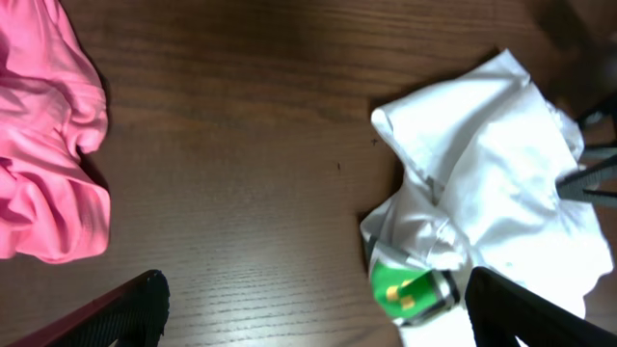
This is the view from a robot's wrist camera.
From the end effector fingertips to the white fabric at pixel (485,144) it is 20.7 cm.
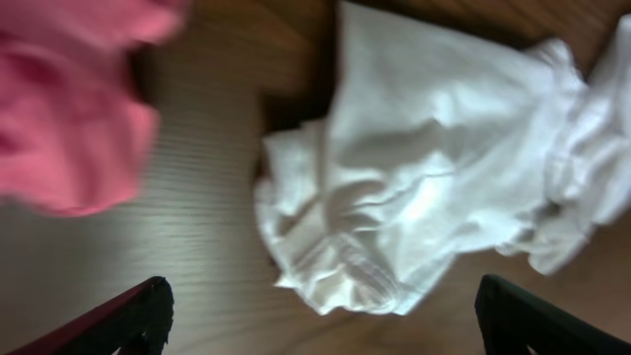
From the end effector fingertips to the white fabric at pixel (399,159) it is 9.3 cm.
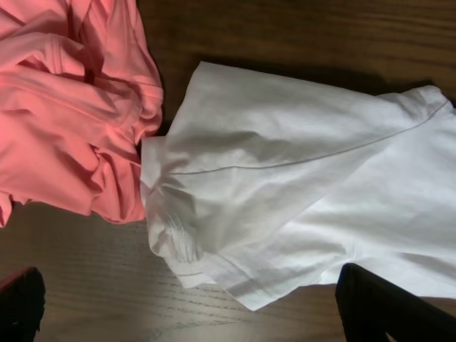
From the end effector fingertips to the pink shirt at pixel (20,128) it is 17.6 cm.
